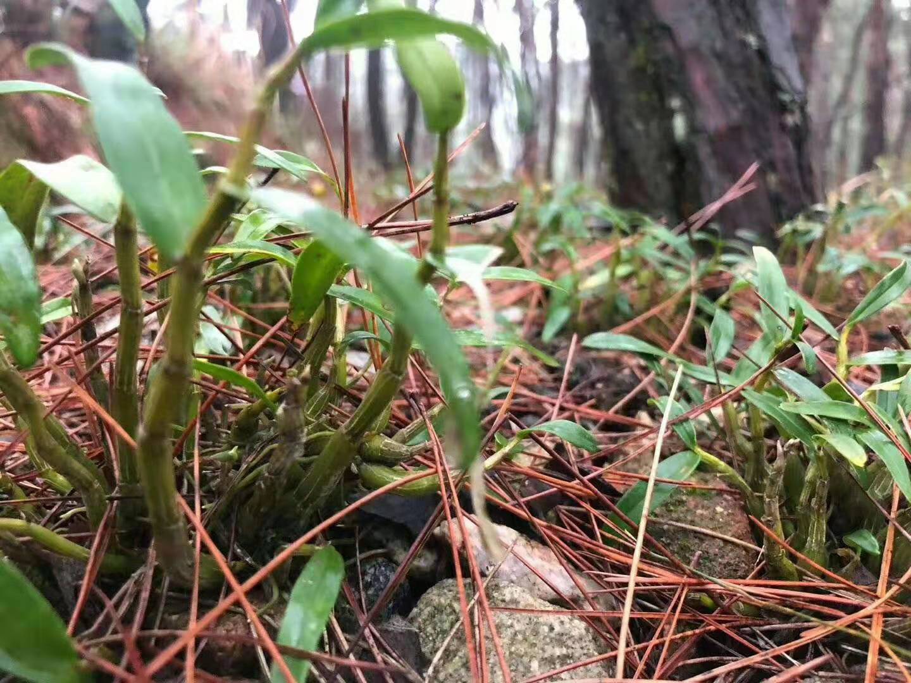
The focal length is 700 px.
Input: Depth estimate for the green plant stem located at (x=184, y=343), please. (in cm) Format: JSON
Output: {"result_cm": 13.1}
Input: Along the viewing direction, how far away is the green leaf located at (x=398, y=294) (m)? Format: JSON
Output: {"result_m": 0.116}
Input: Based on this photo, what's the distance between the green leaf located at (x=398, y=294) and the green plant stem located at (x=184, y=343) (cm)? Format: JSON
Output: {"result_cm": 4.4}
